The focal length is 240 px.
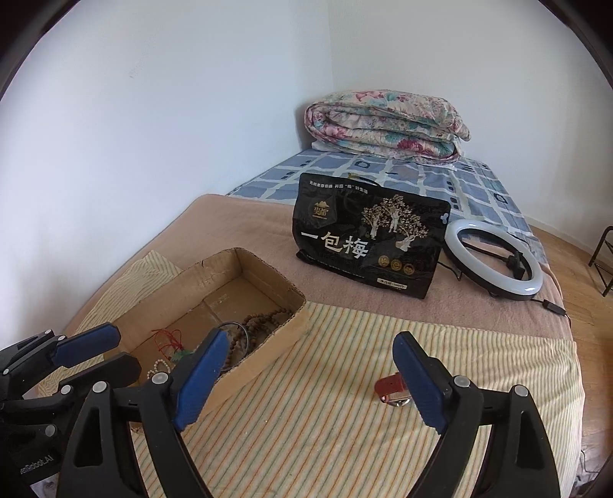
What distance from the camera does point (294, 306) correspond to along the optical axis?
11.91 inches

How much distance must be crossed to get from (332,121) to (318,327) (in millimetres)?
969

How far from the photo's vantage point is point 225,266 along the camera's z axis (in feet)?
1.176

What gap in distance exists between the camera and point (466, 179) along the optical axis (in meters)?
0.796

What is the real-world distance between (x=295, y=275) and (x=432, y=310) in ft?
0.747

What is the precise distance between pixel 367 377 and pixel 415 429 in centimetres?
8.8

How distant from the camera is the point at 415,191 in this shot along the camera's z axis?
0.669 m

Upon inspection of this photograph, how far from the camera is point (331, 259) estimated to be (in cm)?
37.8

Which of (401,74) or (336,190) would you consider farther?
(401,74)

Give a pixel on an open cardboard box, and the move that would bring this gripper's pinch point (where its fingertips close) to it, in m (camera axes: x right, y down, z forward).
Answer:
(291,322), offset (-0.019, 0.024, 0.122)

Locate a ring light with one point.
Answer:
(494, 264)

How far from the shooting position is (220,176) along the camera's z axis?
68.9 centimetres

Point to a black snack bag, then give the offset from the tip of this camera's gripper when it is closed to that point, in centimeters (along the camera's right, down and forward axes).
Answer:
(368,238), offset (8.8, -7.8, 21.2)

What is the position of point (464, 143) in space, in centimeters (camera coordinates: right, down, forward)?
(95.2, -74.8, 105.1)

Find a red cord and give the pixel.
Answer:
(169, 337)

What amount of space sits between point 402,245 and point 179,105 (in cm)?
63.5

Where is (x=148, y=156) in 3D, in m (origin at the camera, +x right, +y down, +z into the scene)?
(-0.393, -0.269, 0.435)

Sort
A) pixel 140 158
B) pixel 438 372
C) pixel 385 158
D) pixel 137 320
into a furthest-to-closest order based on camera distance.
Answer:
pixel 385 158, pixel 140 158, pixel 137 320, pixel 438 372

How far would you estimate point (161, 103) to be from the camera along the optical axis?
0.399 metres

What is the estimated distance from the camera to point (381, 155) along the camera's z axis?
947 mm

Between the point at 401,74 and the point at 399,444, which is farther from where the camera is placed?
the point at 401,74
